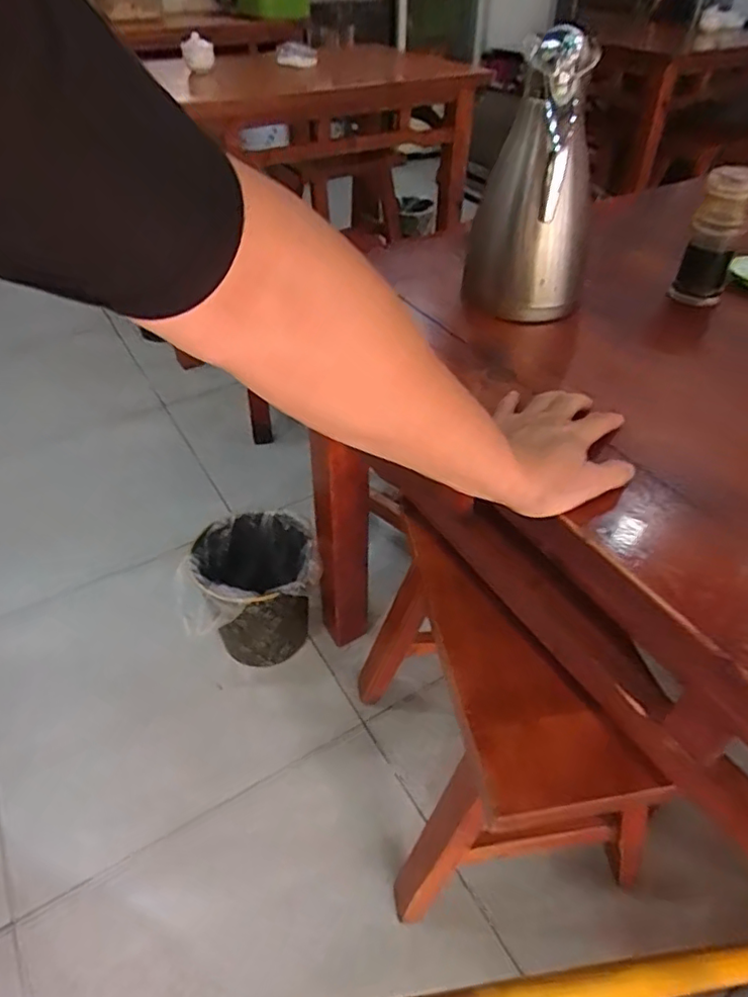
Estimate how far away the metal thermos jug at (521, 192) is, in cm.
67.6
